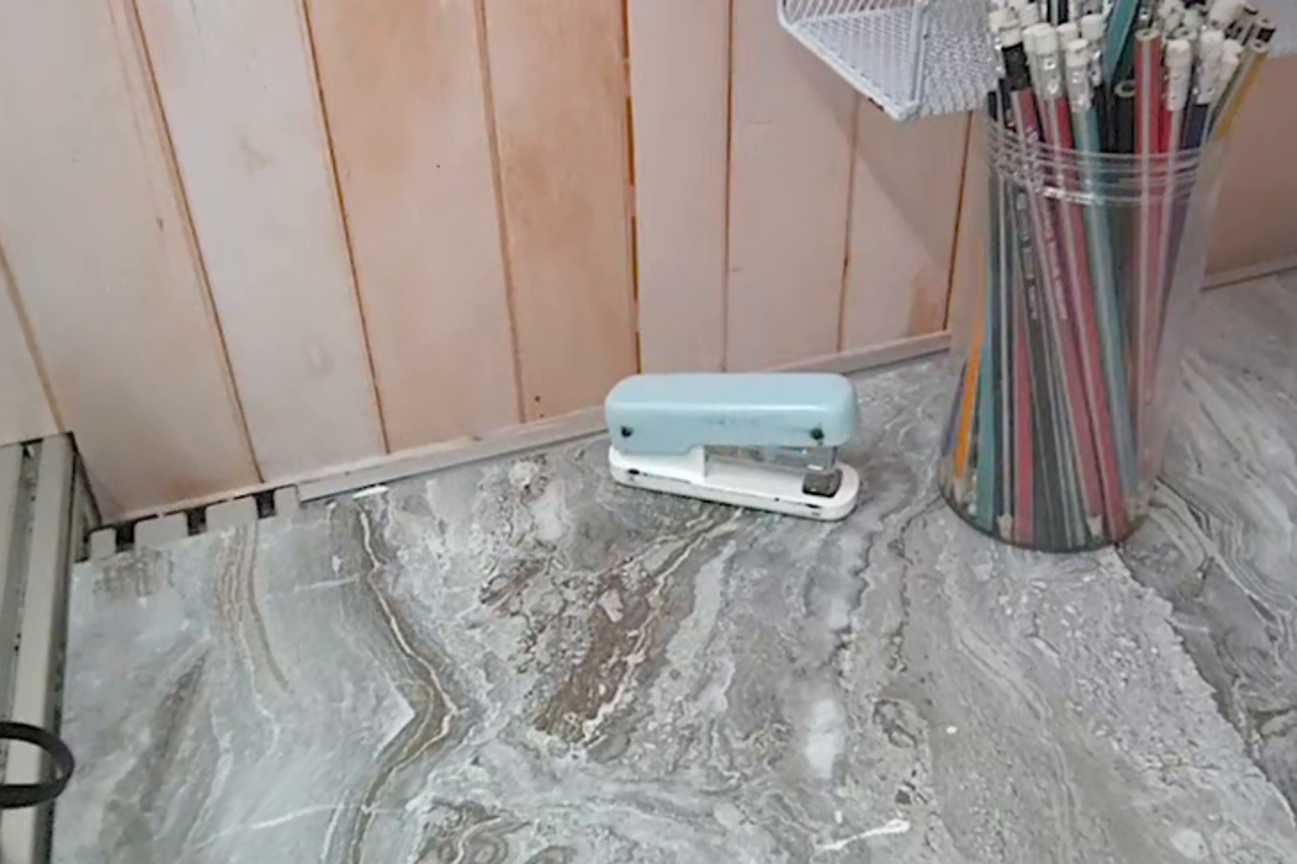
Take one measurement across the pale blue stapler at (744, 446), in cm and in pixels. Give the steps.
Actual size ~ 9.7 cm
Edges: (608, 446), (843, 446)
Size in pixels = 843 - 608 = 235 px
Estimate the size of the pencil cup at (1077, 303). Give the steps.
Actual size ~ 14.6 cm
Edges: (1049, 549), (1096, 151)
Size in pixels = sqrt((1096 - 1049)**2 + (549 - 151)**2) = 401 px
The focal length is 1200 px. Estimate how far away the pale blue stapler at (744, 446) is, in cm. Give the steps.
Distance = focal length * actual size / size in pixels = 1200 * 9.7 / 235 = 49.5 cm
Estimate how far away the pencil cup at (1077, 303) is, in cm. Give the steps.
Distance = focal length * actual size / size in pixels = 1200 * 14.6 / 401 = 43.7 cm
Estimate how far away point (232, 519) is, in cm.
52.6
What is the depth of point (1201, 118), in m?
0.38
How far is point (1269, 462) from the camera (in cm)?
50.8
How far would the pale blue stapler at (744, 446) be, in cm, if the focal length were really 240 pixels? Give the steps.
Distance = focal length * actual size / size in pixels = 240 * 9.7 / 235 = 9.9 cm
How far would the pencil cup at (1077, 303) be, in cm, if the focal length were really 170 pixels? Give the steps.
Distance = focal length * actual size / size in pixels = 170 * 14.6 / 401 = 6.2 cm
